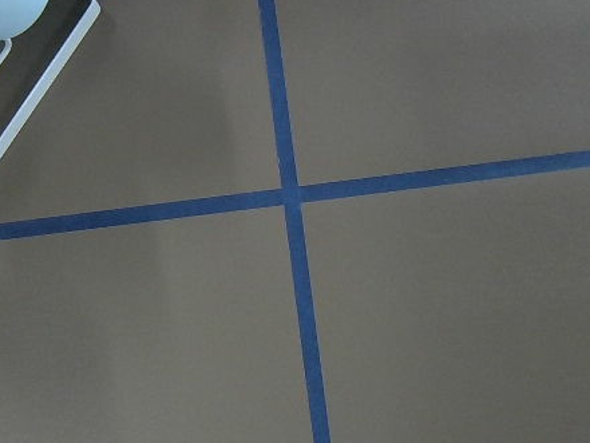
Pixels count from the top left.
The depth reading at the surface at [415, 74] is 14.9 in.
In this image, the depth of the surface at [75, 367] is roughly 13.8 in.
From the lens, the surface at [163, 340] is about 14.0 in away.
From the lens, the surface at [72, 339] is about 13.9 in away.
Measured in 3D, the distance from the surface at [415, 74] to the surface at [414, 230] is 3.6 in.
